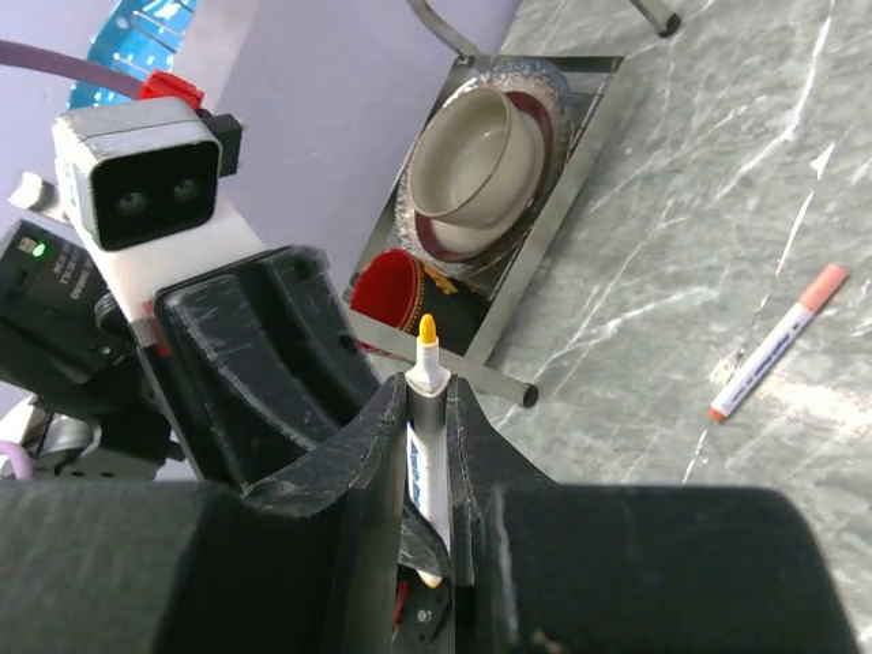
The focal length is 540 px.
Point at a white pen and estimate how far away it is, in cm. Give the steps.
Position in the image: (827, 282)
Endpoints: (713, 417), (840, 267)
Size in pixels = sqrt((840 - 713)^2 + (417 - 267)^2) = 197 px
Real size: about 12.3 cm
Depth = focal length * real size / size in pixels = 540 * 12.3 / 197 = 33.7 cm
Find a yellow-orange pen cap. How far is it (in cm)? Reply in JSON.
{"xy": [425, 334], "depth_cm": 13.8}
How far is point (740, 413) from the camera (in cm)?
35.6
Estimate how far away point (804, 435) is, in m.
0.32
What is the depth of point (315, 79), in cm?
69.7
